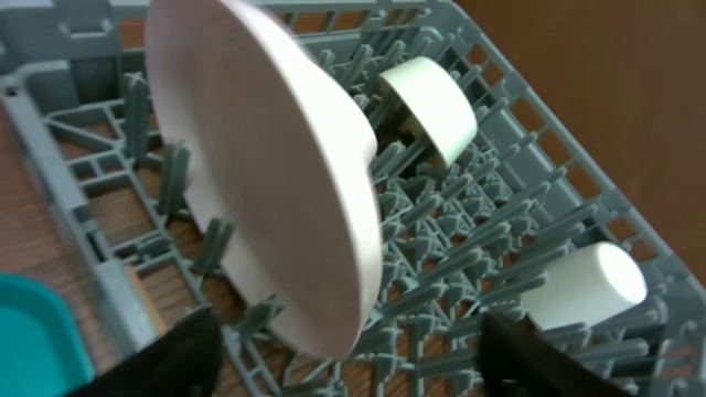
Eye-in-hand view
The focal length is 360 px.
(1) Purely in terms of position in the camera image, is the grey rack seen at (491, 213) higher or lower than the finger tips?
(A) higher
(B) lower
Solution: A
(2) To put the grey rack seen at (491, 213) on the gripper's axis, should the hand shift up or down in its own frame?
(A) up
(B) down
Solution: B
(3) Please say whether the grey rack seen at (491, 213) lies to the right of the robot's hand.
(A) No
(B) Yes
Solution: B
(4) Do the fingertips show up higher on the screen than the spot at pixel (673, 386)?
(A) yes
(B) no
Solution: A
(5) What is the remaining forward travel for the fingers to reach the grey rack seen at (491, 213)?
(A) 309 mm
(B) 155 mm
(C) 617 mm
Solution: A
